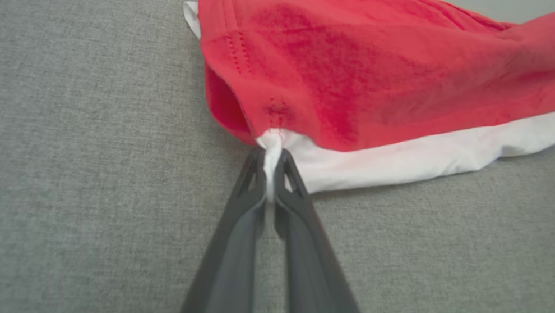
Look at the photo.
**Question:** Compared with the point at (52, 63), is the point at (455, 155) farther from the camera? Yes or no?
**Answer:** Yes.

**Question:** The point at (22, 301) or the point at (392, 186): which one is nearer the camera? Reply in plain English.
**Answer:** It looks like the point at (22, 301) is nearer.

**Question:** Where along the depth axis is the point at (382, 173), counting from the camera? Reply in plain English.
**Answer:** Roughly 5.6 inches.

**Question:** Give the 3D distance separating the point at (22, 301) and the point at (392, 186). Reply in plain English.
**Answer:** That's roughly 6.3 inches.

**Question:** How far back from the lens is the point at (389, 112)? Reply in plain English.
**Answer:** 5.7 inches.

**Question:** The point at (198, 197) is how far from the camera? Reply in plain English.
**Answer:** Maybe 4.4 inches.

